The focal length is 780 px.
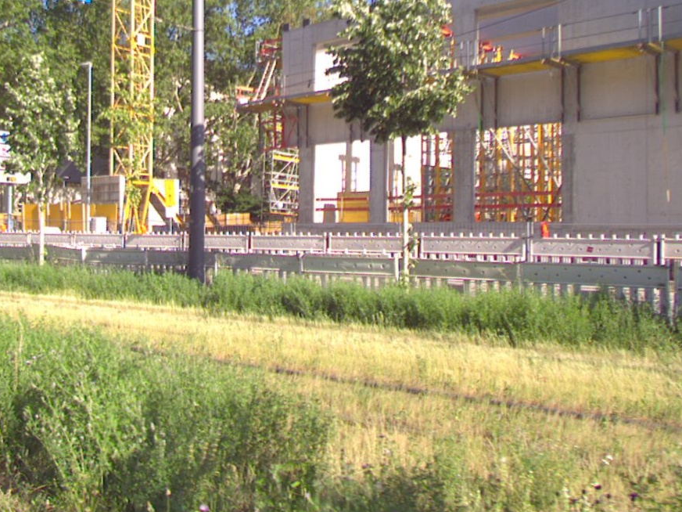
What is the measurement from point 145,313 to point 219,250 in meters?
3.52

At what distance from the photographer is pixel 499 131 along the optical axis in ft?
120

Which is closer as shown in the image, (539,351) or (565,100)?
(539,351)

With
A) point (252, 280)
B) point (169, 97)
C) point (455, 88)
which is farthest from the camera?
point (169, 97)

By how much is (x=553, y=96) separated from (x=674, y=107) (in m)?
3.99

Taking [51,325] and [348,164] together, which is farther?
[348,164]

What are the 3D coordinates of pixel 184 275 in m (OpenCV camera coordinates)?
(-3.31, 0.41, 16.18)

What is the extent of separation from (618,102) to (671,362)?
20.6 m

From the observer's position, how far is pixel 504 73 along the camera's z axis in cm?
3056

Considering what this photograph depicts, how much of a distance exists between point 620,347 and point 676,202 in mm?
18775

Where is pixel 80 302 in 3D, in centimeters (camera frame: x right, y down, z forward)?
(-518, 93, 1502)

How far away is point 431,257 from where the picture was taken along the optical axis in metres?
14.3

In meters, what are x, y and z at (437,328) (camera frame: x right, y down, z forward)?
(1.34, 1.00, 11.84)

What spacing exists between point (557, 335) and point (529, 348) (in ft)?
1.28

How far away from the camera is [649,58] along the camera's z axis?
28.0m

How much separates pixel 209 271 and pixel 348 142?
19.2 meters

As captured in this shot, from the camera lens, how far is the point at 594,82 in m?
29.2

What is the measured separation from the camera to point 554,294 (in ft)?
44.0

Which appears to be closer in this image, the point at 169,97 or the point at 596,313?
the point at 596,313

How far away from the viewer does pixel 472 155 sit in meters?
32.1

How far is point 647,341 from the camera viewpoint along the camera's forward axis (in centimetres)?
1082

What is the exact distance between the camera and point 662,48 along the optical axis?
27.7 meters

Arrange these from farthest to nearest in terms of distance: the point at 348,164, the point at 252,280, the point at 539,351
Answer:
the point at 348,164 > the point at 252,280 > the point at 539,351
